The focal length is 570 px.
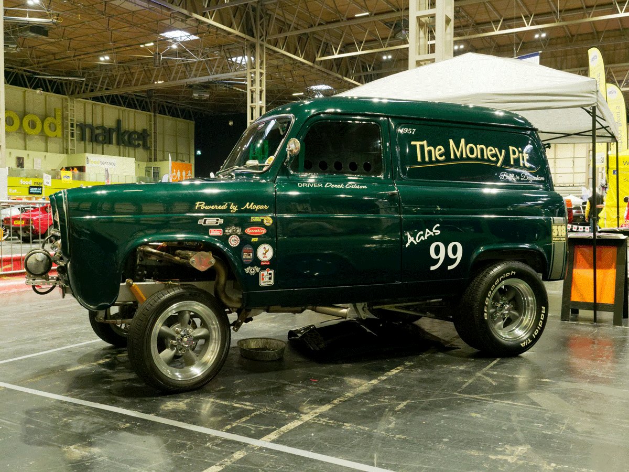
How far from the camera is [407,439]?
11.1ft

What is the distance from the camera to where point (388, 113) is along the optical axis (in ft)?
16.1

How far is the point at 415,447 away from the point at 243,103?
41347 millimetres

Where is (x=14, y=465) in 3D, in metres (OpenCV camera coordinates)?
(-1.61, 1.23, 3.04)

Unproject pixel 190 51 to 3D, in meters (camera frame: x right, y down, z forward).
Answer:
(-6.37, -9.45, 28.94)

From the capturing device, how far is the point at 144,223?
13.4 feet

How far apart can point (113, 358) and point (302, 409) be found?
7.30 feet

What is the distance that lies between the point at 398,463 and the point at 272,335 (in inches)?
131

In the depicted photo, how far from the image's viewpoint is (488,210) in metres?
5.16

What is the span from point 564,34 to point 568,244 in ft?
76.2

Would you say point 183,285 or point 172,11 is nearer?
point 183,285

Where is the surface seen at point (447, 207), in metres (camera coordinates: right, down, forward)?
(1.17, -0.25, 4.98)

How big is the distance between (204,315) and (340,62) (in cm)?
2882

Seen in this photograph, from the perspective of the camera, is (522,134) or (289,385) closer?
(289,385)

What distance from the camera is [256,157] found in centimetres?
481

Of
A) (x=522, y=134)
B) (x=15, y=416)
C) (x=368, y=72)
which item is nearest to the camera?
(x=15, y=416)

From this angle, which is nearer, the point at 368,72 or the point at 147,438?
the point at 147,438

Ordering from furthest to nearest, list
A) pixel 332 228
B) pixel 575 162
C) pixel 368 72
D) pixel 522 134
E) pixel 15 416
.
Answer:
pixel 575 162 > pixel 368 72 > pixel 522 134 > pixel 332 228 > pixel 15 416

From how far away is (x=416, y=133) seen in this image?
501cm

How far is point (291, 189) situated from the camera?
4.45 m

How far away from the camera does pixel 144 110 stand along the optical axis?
141ft

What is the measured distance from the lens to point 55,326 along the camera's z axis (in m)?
6.63

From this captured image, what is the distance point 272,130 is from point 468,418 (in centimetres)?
274
